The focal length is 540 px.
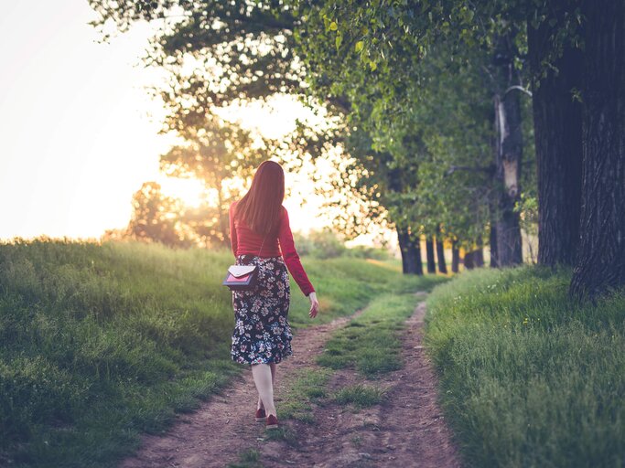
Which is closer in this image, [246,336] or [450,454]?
[450,454]

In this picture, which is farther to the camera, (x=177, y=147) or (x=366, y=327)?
(x=177, y=147)

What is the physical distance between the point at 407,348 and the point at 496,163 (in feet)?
39.5

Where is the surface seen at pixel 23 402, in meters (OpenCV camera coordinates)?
(-2.76, 1.61, 5.12)

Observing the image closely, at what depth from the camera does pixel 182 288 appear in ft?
35.4

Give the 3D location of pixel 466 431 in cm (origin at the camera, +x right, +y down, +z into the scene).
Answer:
(128, 165, 448)

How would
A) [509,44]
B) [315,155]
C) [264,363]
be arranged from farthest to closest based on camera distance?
1. [315,155]
2. [509,44]
3. [264,363]

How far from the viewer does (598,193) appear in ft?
23.4

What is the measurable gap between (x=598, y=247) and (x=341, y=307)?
9831 millimetres

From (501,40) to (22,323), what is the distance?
15.0 metres

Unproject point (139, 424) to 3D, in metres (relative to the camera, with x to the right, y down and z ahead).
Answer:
(-1.75, 1.93, 5.42)

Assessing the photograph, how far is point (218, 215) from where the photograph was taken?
56000 millimetres

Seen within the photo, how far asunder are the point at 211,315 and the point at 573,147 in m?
7.22

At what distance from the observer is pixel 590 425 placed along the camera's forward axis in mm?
3795

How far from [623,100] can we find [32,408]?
25.6 feet

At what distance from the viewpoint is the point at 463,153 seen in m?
19.9

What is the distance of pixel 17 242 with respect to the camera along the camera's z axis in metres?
10.3

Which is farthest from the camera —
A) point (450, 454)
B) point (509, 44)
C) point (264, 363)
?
point (509, 44)

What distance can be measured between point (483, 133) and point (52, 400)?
1824 cm

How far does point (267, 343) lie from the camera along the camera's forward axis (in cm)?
567

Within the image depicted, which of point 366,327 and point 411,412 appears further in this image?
point 366,327

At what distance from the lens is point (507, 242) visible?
17.9 m

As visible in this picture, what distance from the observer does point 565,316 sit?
6.71m
